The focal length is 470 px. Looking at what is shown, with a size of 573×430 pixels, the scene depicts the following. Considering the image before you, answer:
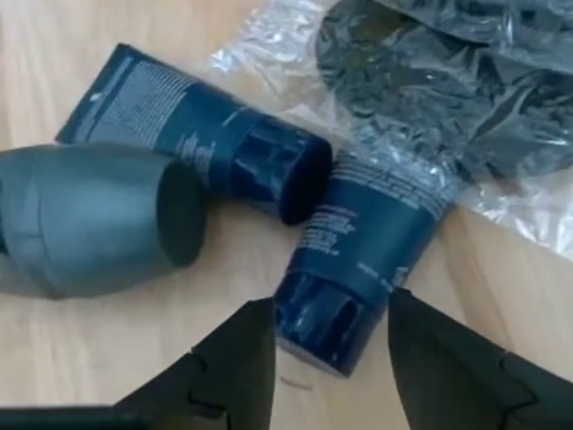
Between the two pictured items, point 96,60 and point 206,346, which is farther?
point 96,60

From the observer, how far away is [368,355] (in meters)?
0.138

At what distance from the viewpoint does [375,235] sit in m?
0.125

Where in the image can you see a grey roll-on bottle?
[42,219]

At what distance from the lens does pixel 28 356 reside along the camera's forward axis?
0.507ft

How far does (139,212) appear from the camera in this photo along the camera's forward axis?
120 mm

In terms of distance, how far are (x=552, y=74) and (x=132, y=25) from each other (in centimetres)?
15.1

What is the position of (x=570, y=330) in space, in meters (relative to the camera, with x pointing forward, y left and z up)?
(0.132, -0.081, -0.033)

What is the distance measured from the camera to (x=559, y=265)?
0.137 metres

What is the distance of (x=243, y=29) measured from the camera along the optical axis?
17.7cm

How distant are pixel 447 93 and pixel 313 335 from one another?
80 millimetres

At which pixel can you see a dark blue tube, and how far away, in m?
(361, 256), 0.123 m

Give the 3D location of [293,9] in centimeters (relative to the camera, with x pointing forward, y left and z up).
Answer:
(17.5, -0.2, 7.6)

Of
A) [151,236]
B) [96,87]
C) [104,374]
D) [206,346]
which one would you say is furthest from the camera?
[96,87]

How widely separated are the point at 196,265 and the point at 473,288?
87 mm

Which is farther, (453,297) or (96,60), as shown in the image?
(96,60)

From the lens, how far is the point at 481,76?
137mm

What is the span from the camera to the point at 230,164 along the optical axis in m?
0.136
